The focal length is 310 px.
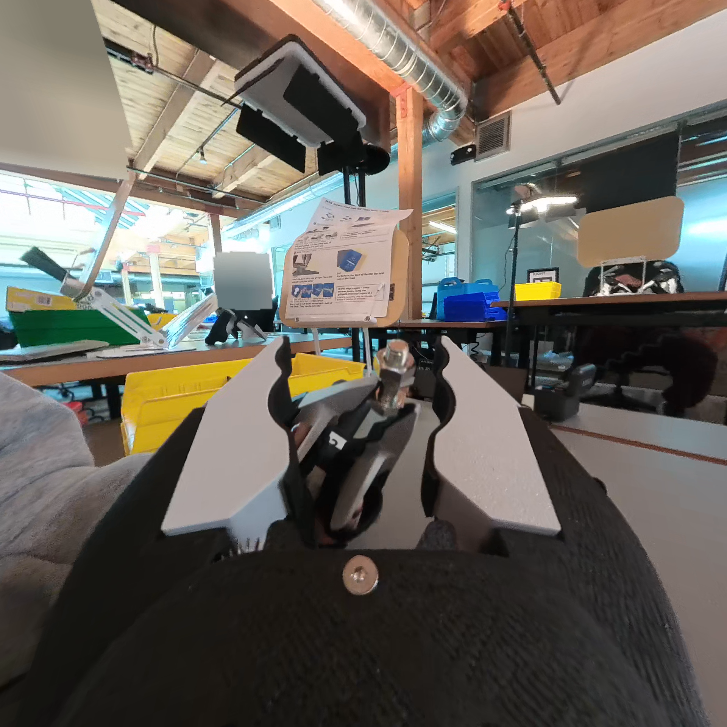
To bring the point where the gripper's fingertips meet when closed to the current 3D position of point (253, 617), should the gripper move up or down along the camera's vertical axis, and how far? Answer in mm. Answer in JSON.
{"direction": "down", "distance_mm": 51}

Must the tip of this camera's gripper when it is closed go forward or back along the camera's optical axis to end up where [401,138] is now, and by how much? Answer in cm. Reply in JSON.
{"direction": "forward", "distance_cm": 281.2}

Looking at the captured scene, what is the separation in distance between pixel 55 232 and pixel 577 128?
23.154 ft

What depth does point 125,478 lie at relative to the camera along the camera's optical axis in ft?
0.655

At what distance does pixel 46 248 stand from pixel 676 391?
734.5 cm

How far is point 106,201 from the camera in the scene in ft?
16.358

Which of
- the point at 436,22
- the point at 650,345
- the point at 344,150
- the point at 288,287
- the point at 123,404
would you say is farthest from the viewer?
the point at 436,22

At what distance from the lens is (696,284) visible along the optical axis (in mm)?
2686

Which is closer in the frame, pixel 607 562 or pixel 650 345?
pixel 607 562

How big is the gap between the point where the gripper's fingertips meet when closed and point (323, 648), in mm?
123

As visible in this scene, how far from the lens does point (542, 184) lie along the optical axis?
3444 mm

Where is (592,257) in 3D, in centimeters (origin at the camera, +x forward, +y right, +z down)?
(141.3, 105.9, -49.2)

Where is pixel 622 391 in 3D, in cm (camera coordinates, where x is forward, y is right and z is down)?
(228.4, 193.8, 20.8)

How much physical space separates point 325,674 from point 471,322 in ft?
6.219

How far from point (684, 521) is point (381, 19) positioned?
2890 millimetres

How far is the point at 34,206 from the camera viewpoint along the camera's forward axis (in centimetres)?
447.7

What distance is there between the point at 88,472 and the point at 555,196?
191.5 centimetres

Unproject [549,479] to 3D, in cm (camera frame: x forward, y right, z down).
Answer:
(7.0, 4.2, 2.6)

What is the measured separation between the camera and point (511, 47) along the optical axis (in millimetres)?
3080

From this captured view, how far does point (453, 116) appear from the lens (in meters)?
2.859

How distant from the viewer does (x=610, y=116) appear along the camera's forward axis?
2883 mm

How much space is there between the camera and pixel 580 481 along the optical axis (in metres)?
0.069

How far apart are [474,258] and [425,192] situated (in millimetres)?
1237

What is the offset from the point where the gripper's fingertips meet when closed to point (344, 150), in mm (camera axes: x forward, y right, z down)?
(722, -54, -598)

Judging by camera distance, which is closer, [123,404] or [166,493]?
[166,493]

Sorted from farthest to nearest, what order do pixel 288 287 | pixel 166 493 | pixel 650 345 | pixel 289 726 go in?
pixel 650 345, pixel 288 287, pixel 166 493, pixel 289 726

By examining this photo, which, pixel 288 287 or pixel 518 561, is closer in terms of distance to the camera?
pixel 518 561
